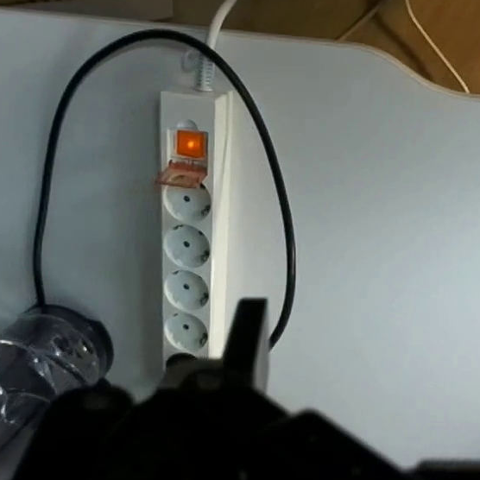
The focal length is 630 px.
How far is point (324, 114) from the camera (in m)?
0.507
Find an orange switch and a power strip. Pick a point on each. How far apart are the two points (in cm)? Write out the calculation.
Orange switch: at (191, 148), depth: about 49.7 cm
Power strip: at (194, 113), depth: about 48.0 cm
Offset in the image plane: about 2.4 cm
Depth offset = 49.7 - 48.0 = 1.7 cm
Total distance = sqrt(offset in the image plane^2 + depth offset^2) = sqrt(2.4^2 + 1.7^2) = 2.9 cm
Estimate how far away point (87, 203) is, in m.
0.571
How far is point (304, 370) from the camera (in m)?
0.612
